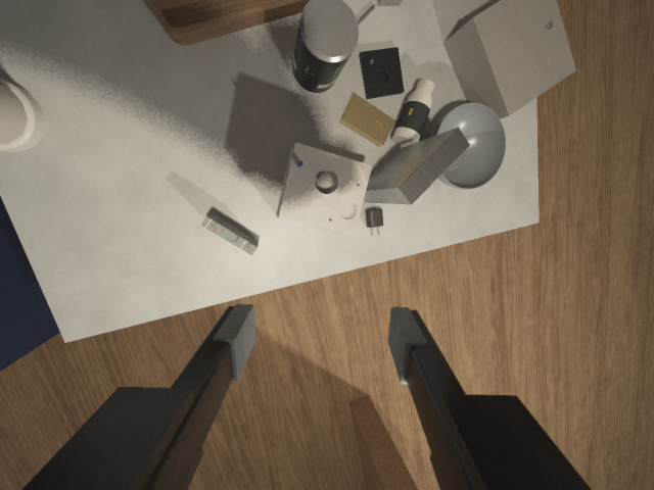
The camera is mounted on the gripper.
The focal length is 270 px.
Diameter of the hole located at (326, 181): 0.035 m
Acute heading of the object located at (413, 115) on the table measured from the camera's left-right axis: 69°
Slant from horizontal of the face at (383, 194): 90°
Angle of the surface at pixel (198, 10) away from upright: 90°
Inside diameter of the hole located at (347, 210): 0.027 m
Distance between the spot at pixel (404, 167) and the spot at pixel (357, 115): 0.137 m
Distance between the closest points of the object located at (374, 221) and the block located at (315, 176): 0.034 m
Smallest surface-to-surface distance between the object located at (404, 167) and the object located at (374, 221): 0.013 m
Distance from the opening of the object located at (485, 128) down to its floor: 0.053 m
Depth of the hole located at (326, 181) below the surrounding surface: 0.035 m
